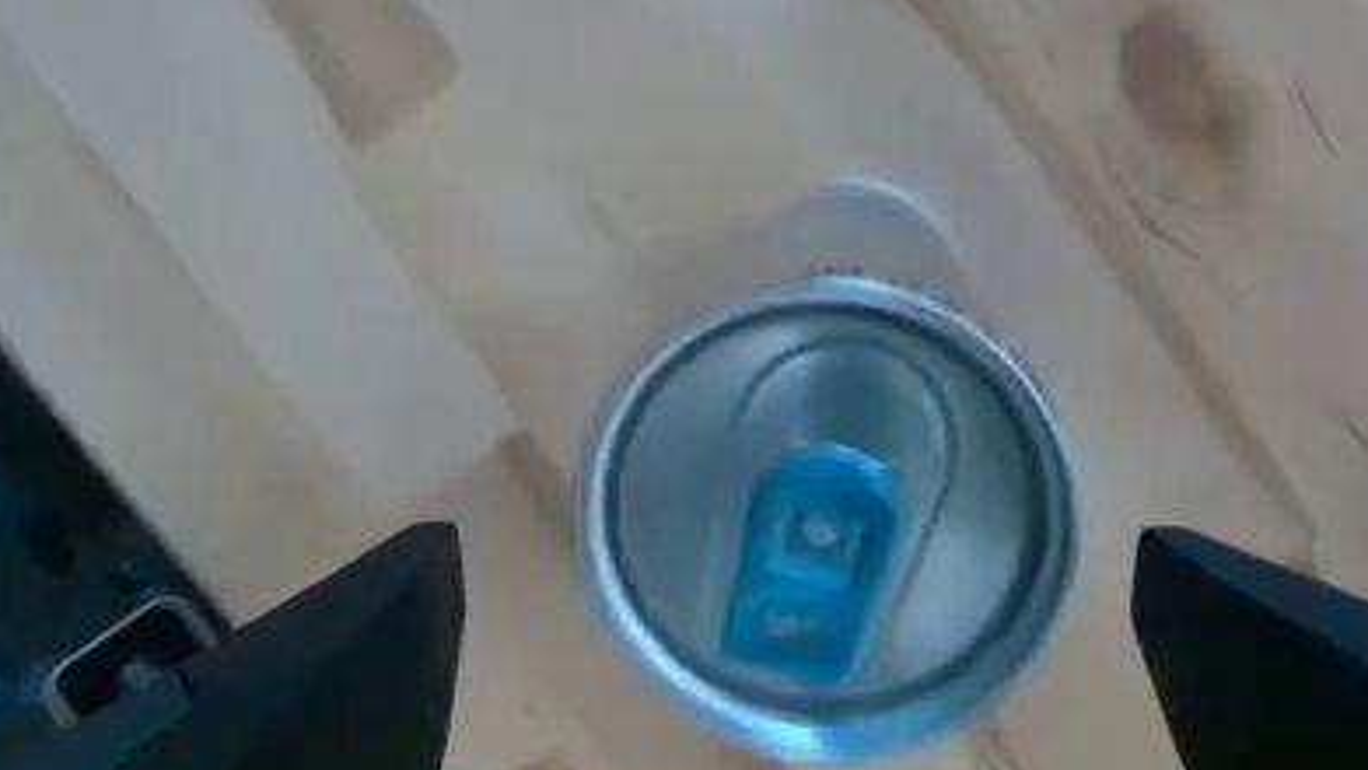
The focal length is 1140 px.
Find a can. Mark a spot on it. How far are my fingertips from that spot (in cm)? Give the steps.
Where the fingertips would meet: pixel (827, 575), depth ≈ 10.9 cm
Can: pixel (823, 481), depth ≈ 11.8 cm
Forward = object depth - fingertip depth = 11.8 - 10.9 = 0.9 cm
Right of the fingertips ≈ 0.1 cm
Down from the fingertips ≈ -0.8 cm
Straight-line distance = sqrt(forward^2 + right^2 + down^2) = sqrt(0.9^2 + 0.1^2 + (-0.8)^2) = 1.2 cm
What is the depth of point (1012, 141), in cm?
23.6
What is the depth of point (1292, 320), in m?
0.238
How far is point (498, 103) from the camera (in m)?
0.247
